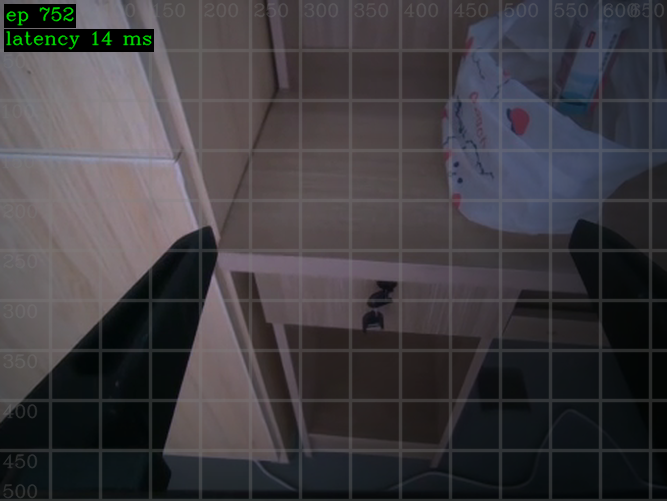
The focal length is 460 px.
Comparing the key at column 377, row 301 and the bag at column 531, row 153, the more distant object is the key.
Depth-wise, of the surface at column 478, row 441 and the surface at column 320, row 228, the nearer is the surface at column 320, row 228.
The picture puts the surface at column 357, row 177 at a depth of fifty-three centimetres.
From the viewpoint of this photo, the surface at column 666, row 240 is forty-six centimetres away.
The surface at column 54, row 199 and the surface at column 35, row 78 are twelve centimetres apart.
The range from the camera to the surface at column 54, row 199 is forty-two centimetres.
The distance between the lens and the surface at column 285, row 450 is eighty-nine centimetres.
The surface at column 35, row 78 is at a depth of thirty-four centimetres.
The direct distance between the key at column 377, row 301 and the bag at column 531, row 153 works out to twenty-one centimetres.
